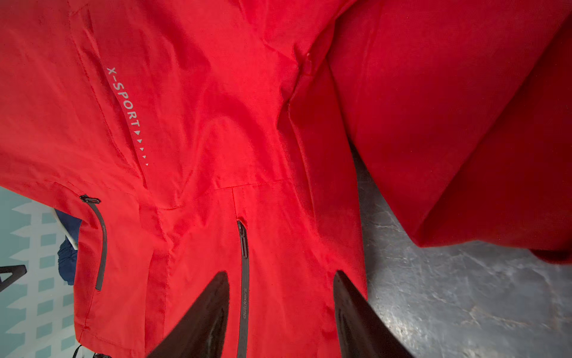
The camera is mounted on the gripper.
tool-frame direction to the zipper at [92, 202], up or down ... down
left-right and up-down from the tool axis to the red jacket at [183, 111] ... left 90mm, then up 54mm
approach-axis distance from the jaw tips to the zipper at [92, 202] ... 221mm
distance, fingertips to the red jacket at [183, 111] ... 162mm
